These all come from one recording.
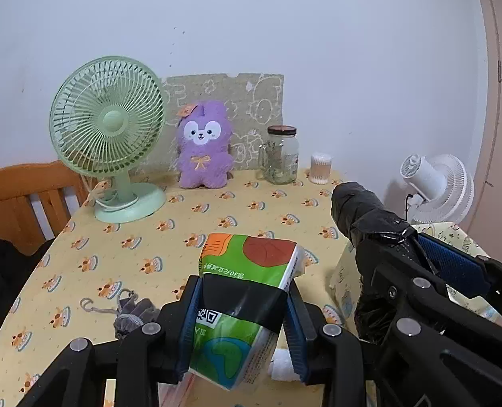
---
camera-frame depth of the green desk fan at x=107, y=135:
34.2 centimeters
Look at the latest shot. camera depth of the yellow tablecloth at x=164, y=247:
38.9 centimeters
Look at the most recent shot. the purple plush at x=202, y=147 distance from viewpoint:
56.4 centimeters
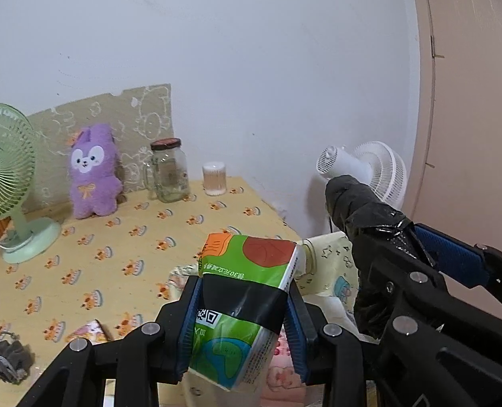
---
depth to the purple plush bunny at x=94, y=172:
47.3 centimeters
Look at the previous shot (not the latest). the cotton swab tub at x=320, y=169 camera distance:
62.1 centimeters
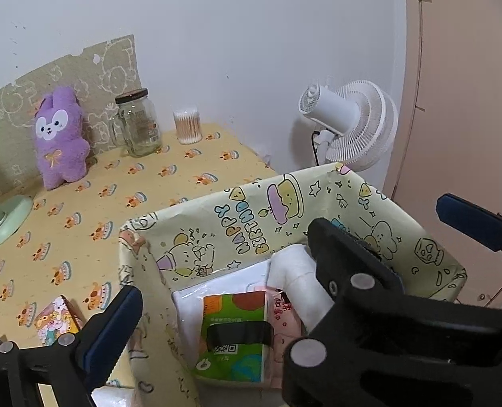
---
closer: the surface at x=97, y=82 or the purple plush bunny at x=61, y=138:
the purple plush bunny at x=61, y=138
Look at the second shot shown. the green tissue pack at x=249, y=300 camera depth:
9.3 centimeters
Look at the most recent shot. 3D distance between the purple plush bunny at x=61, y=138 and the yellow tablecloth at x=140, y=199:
26.2 centimeters
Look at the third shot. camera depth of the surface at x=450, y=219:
11.7 centimeters
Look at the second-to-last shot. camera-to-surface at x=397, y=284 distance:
7.3 centimeters
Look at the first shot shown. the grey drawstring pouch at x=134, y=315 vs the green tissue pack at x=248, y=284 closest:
the green tissue pack
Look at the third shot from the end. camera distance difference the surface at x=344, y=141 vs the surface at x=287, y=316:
63.7 centimeters
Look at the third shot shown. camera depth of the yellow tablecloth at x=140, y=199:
35.8 centimeters
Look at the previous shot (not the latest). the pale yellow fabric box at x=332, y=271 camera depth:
26.9 centimeters
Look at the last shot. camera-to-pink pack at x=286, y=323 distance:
17.7 centimeters
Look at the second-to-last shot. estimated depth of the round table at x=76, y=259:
35.5 centimeters
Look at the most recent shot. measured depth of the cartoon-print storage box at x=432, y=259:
13.3 centimeters
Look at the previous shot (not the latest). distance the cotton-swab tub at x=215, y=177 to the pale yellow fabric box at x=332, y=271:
38.2 centimeters
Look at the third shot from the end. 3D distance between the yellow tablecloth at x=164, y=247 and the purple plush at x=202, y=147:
27.2 centimeters
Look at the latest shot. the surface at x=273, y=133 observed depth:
76.6 centimeters
